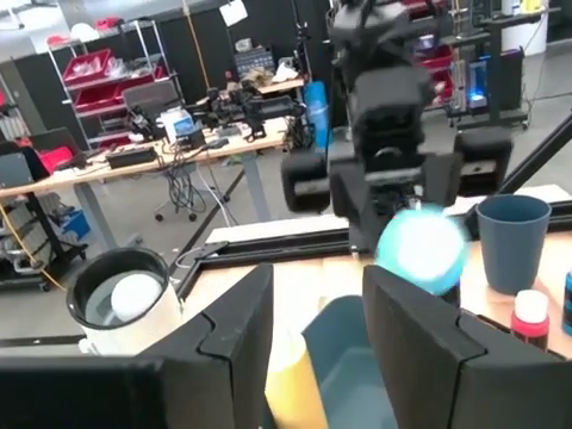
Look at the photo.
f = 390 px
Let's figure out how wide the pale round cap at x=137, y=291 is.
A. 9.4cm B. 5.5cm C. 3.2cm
B
